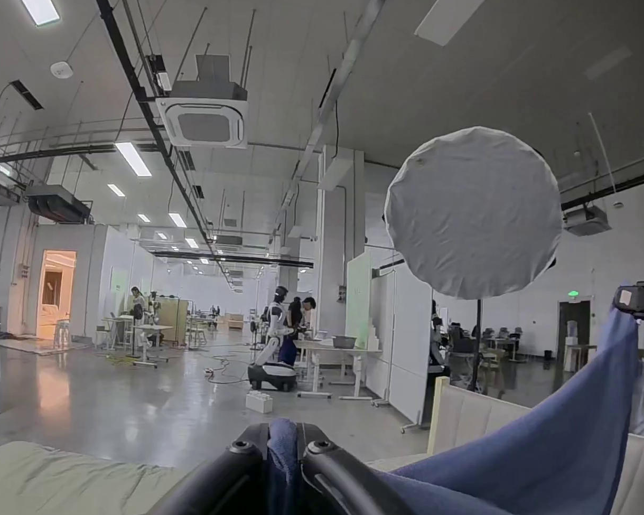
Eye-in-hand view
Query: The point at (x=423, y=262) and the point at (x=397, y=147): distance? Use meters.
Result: 5.40 m.
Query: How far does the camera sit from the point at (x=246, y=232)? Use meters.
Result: 7.20 m.
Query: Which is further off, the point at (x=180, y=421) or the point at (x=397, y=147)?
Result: The point at (x=397, y=147).
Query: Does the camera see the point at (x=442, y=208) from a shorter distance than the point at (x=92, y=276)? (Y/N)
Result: Y.
